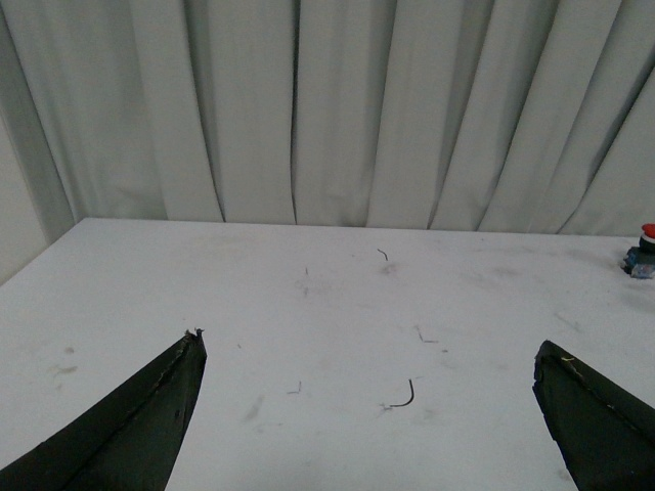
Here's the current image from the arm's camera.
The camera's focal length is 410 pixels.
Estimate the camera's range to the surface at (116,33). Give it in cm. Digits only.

51.8

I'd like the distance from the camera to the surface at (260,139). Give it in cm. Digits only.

58.8

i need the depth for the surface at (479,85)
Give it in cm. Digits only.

53.6

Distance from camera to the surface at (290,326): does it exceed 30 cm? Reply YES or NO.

YES

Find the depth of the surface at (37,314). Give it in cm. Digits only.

48.4

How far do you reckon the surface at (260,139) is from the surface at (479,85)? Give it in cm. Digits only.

30.7

